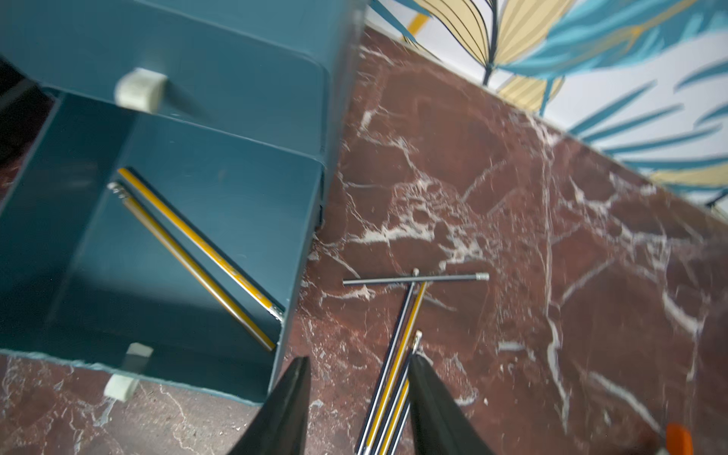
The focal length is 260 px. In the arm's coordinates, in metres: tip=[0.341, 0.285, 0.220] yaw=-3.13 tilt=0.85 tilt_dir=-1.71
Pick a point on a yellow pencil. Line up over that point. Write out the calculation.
Yellow pencil: at (130, 203)
Where the gripper would land: (328, 344)
Gap right in the image ≈ -0.177 m
Gap up in the image ≈ 0.105 m
Image right, in the arm's axes = (cos(yaw), sin(yaw)) = (cos(-3.13), sin(-3.13)) = (-1.000, -0.012)
Image up, in the arm's axes = (-sin(yaw), cos(yaw)) = (0.012, -1.000)
Move = gap right · image right + gap up · image up = -0.177 · (-1.000, -0.012) + 0.105 · (0.012, -1.000) = (0.178, -0.103) m
Goal = tip + move = (0.341, 0.285) + (0.178, -0.103) = (0.519, 0.182) m
Distance to move = √(0.178² + (-0.103)²) = 0.206 m
Lined up already (within 0.02 m)? 0.206 ≥ 0.02, so no
